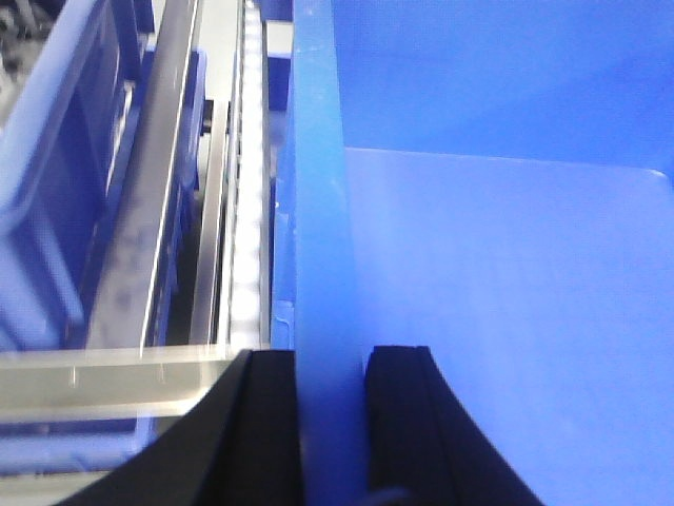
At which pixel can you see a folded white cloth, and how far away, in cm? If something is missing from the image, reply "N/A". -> N/A
If I'm looking through this camera, how far away is the surface at x=500, y=106? Use cm. Leave out the unit. -> 34.7
Find a brushed steel rail and give the pixel. If something is missing from the image, reply "N/A". -> x=158, y=212
